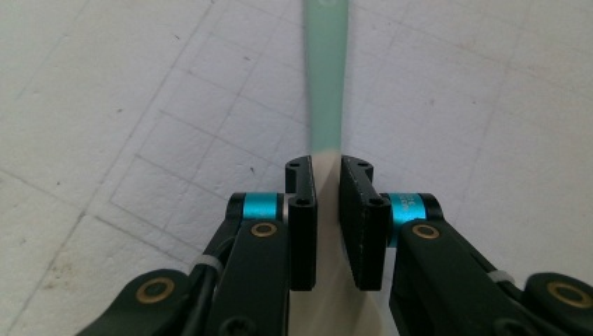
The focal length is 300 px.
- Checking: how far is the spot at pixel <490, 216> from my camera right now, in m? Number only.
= 0.110
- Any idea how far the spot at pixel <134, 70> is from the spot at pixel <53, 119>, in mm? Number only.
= 37
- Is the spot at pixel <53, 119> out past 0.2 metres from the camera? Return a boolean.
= false
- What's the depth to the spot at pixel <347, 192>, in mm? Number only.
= 88
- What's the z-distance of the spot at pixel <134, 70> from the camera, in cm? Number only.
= 12.5
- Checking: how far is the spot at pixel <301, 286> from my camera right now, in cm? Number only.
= 7.6
